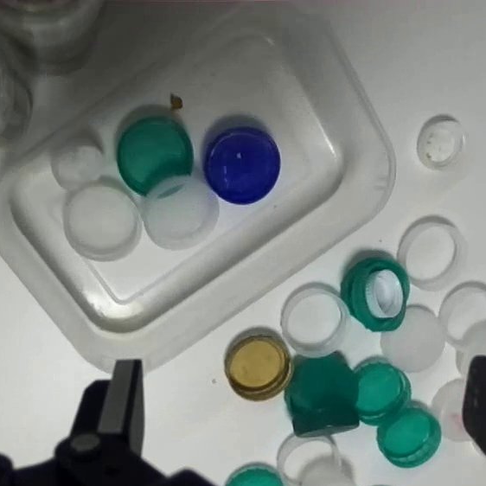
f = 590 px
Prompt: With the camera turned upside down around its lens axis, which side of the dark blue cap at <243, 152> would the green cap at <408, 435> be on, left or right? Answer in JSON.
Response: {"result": "left"}

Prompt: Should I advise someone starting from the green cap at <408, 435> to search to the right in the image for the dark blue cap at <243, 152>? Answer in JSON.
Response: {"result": "no"}

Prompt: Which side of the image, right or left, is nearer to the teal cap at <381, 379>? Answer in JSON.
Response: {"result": "right"}

